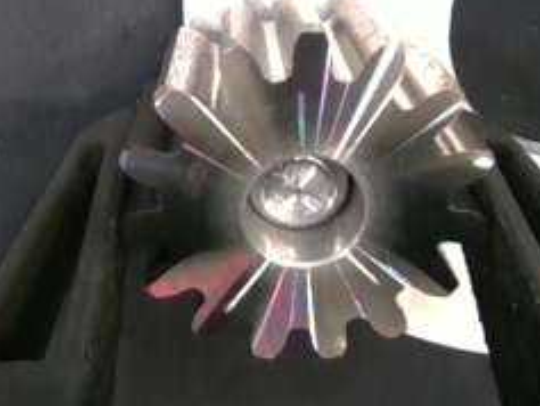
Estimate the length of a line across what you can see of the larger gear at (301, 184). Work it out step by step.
Physical span ≈ 4.4 cm
Edge pixels: (245, 314), (373, 22)
Apparent span = √((373 − 245)² + (314 − 22)²) = 319 px
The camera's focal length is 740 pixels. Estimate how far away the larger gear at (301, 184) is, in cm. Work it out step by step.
Depth = focal length × physical span / apparent span = 740 × 4.4 / 319 = 10.2 cm
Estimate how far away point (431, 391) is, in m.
0.163
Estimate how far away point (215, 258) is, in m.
0.100
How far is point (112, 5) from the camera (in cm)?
13.1
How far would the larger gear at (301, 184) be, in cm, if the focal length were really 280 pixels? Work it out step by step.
Depth = focal length × physical span / apparent span = 280 × 4.4 / 319 = 3.9 cm
